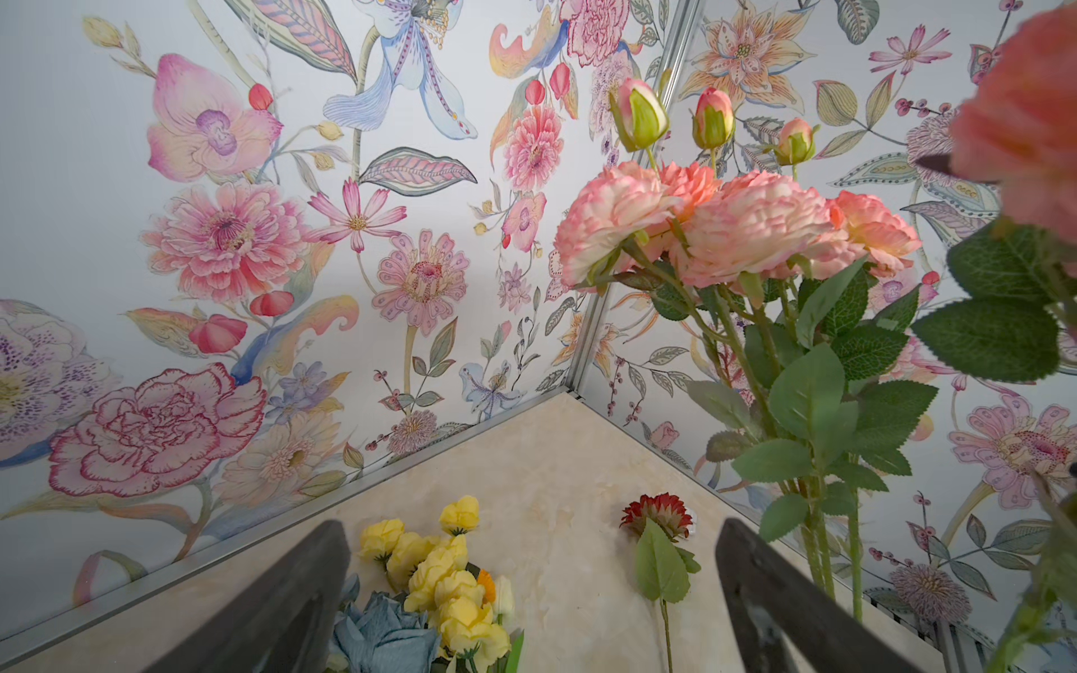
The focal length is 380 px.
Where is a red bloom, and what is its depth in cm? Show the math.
Pixel: (663, 508)
Endpoints: (623, 510), (691, 517)
Size in the image = sqrt((691 - 623)**2 + (517 - 510)**2) = 68 px
Actual size ~ 10.4 cm
Depth = focal length * actual size / size in the image = 380 * 10.4 / 68 = 58.1 cm
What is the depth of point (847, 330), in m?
0.23
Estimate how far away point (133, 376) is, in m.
0.33
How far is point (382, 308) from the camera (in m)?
0.49
